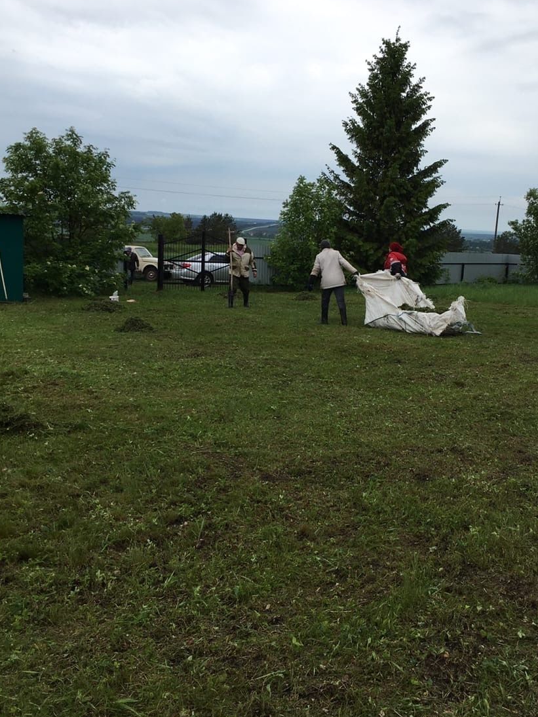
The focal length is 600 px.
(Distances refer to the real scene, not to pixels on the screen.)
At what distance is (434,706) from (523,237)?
96.9ft

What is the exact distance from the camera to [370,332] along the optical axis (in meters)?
10.2

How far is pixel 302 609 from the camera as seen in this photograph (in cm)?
271

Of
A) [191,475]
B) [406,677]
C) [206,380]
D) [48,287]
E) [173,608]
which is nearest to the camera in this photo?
[406,677]

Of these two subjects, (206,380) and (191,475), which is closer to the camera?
(191,475)

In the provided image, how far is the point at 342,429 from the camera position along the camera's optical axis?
16.6 feet

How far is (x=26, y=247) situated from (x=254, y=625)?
15.0m

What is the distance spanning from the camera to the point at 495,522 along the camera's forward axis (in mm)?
3452

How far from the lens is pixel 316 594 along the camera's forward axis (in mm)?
2816

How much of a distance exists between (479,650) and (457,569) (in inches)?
22.2

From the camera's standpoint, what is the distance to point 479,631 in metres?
2.56

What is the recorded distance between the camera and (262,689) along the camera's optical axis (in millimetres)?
2257

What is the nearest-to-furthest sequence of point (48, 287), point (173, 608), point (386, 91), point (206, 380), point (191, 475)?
point (173, 608)
point (191, 475)
point (206, 380)
point (48, 287)
point (386, 91)

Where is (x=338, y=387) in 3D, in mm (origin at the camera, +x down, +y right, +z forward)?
(310, 759, 6513)

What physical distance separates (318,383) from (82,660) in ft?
14.9

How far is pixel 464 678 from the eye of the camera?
90.7 inches

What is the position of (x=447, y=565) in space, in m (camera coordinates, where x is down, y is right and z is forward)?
(1.05, 0.91, 3.04)

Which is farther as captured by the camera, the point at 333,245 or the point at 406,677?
the point at 333,245

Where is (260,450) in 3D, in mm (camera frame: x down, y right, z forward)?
(690, -59, 4542)

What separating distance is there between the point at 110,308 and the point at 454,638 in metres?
11.5

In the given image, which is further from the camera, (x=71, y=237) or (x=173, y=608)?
(x=71, y=237)

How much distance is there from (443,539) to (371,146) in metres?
21.3

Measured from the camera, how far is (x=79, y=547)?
3.18 meters
